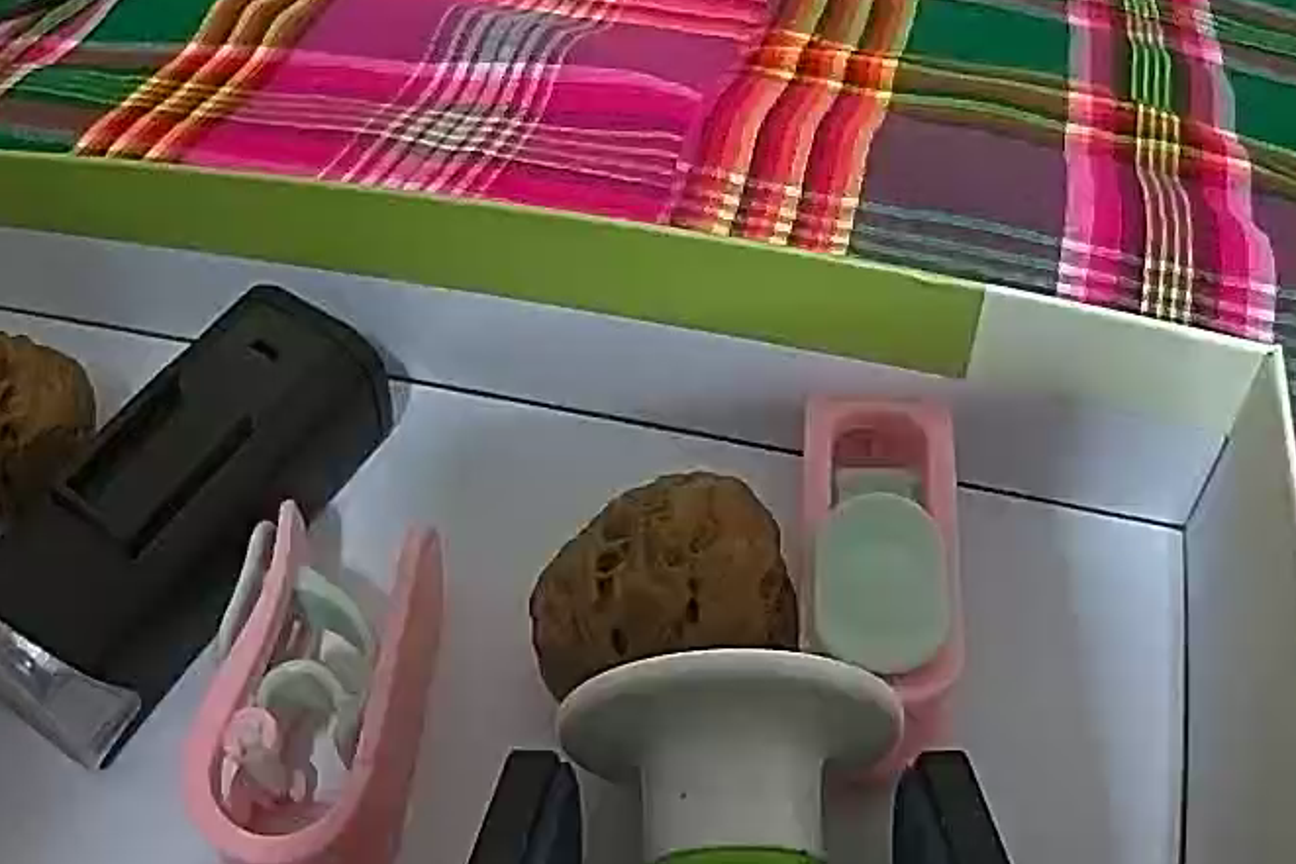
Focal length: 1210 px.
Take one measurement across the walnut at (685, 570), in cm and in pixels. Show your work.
Real span ≈ 3.0 cm
Endpoints: (530, 605), (784, 548)
Span in pixels = √((784 − 530)² + (605 − 548)²) = 260 px
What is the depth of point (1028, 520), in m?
0.161
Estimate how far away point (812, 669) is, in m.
0.109
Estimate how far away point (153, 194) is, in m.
0.158
